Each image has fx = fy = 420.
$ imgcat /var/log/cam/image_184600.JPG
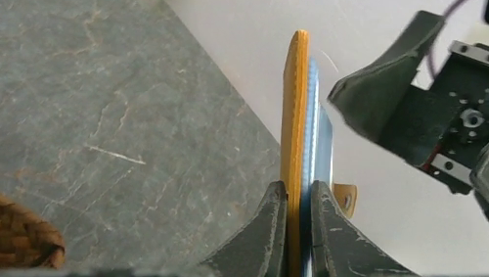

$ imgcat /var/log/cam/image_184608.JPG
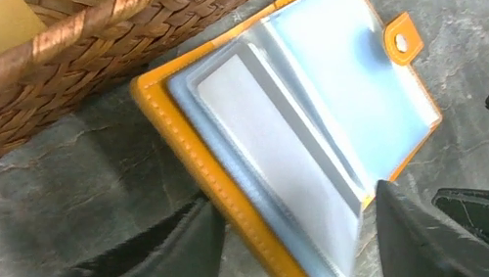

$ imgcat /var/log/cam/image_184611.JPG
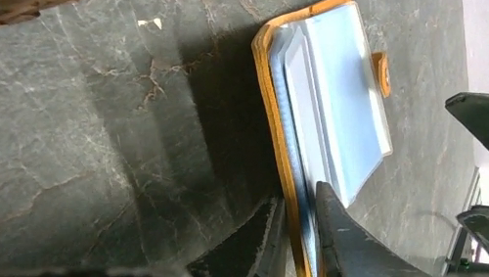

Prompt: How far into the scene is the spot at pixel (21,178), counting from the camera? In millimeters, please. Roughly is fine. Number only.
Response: 100

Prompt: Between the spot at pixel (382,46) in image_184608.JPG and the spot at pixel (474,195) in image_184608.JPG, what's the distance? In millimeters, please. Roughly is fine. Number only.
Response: 85

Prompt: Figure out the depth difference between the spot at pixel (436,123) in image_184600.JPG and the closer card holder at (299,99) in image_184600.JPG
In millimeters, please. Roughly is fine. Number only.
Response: 137

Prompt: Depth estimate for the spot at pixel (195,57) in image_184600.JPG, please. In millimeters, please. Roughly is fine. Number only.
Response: 748

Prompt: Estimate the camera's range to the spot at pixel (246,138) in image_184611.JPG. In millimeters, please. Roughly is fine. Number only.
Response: 166

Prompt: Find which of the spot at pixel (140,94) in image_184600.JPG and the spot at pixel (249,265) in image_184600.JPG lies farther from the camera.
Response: spot at pixel (140,94) in image_184600.JPG

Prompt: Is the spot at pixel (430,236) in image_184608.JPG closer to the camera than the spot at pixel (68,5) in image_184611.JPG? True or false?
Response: true

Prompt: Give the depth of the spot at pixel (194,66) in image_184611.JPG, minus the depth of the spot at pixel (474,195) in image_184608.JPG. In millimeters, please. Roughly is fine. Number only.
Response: -44

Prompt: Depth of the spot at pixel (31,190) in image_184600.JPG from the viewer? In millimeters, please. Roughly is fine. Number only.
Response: 360

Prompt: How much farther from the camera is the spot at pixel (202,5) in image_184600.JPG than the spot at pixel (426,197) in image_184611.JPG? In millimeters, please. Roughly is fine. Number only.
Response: 433

